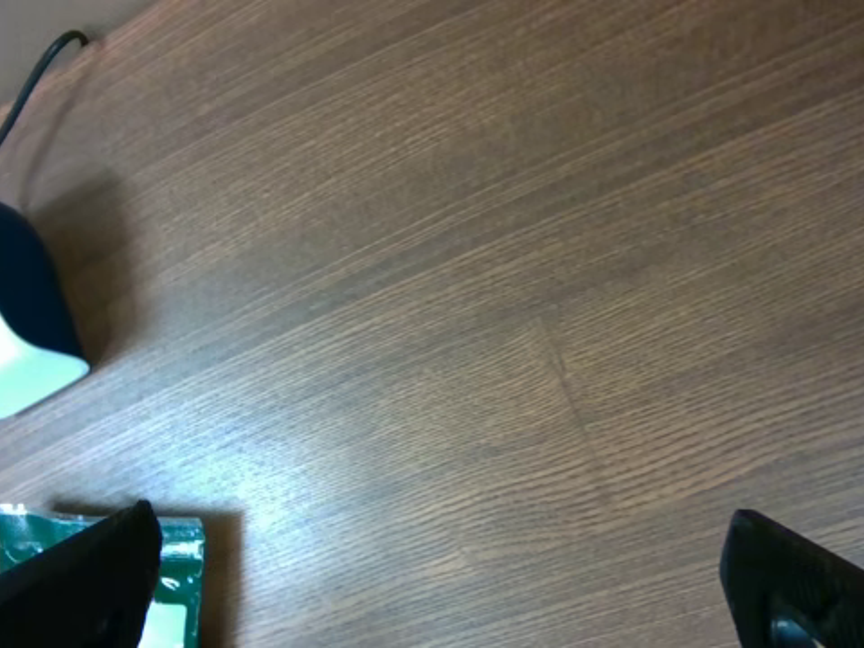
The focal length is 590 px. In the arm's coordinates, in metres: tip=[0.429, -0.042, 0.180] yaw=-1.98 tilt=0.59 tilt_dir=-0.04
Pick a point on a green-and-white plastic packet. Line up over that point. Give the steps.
Green-and-white plastic packet: pixel (33, 530)
Spot straight below the gripper: (534, 442)
Offset right in the image: about -0.282 m
Offset up in the image: about -0.057 m
Image right, in the arm's axes = (cos(yaw), sin(yaw)) = (cos(-1.98), sin(-1.98)) = (-0.398, -0.917)
Image up, in the arm's axes = (-sin(yaw), cos(yaw)) = (0.917, -0.398)
Move = offset right * image right + offset up * image up = -0.282 * (-0.398, -0.917) + (-0.057) * (0.917, -0.398) = (0.060, 0.281) m
New position = tip + move = (0.429, -0.042) + (0.060, 0.281) = (0.489, 0.239) m
Distance to move = sqrt(0.060^2 + 0.281^2) = 0.287 m
Lined up to begin with (within 0.02 m)? 0.287 >= 0.02, so no
